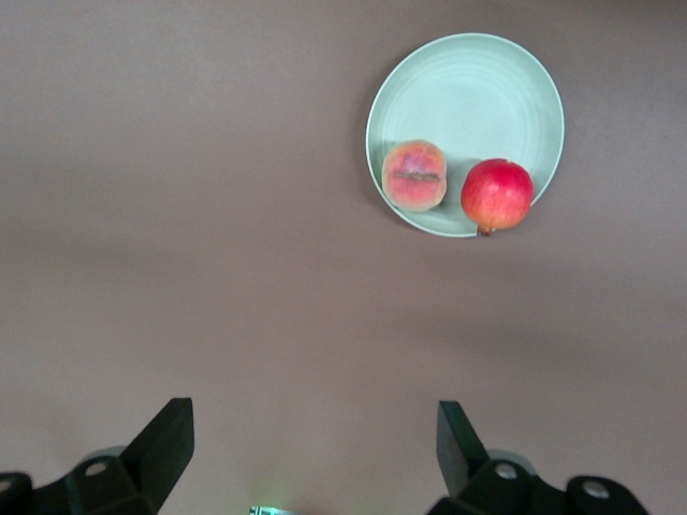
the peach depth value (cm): 45.0
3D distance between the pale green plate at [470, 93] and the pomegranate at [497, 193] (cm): 12.9
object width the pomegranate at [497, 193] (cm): 7.7
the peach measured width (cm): 7.1
